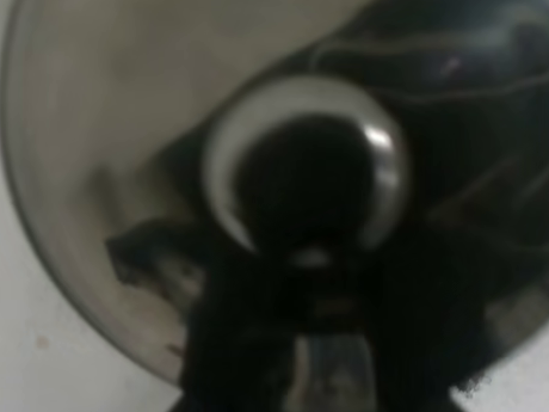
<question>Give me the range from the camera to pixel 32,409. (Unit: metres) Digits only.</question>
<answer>0.20</answer>
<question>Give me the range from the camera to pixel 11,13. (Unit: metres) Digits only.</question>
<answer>0.18</answer>
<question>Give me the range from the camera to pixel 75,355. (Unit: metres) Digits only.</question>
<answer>0.19</answer>
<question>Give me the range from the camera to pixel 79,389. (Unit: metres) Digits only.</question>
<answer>0.19</answer>
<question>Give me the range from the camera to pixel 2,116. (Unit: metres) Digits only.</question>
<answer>0.19</answer>
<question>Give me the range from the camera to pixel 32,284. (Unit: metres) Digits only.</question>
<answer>0.19</answer>
